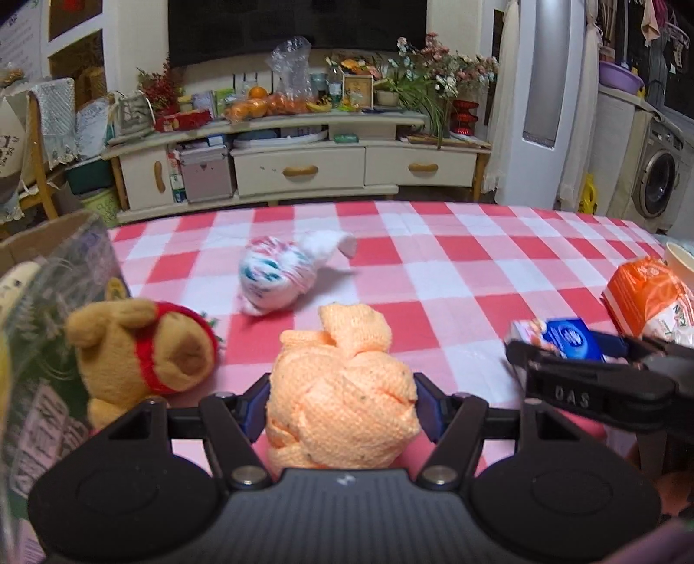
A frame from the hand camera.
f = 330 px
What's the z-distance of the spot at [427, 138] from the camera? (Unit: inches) 45.0 inches
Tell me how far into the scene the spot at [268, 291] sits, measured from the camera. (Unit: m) 0.216 metres
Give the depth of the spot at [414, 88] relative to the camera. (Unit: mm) 1109 millimetres
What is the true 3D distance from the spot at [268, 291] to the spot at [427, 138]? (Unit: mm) 1184 millimetres
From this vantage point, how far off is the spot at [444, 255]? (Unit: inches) 12.0 inches
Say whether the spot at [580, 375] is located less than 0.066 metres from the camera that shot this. no
